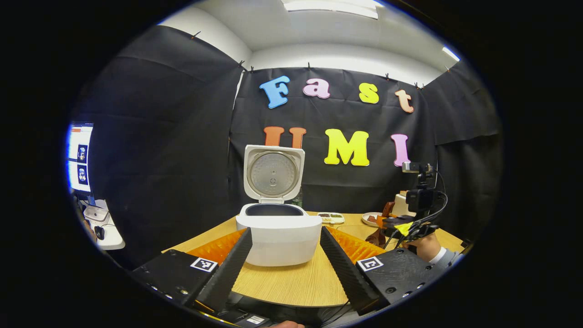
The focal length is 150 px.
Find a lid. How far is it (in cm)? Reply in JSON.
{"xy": [274, 162], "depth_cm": 53.1}
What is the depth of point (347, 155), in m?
1.048
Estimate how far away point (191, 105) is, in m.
0.730
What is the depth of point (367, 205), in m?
0.992
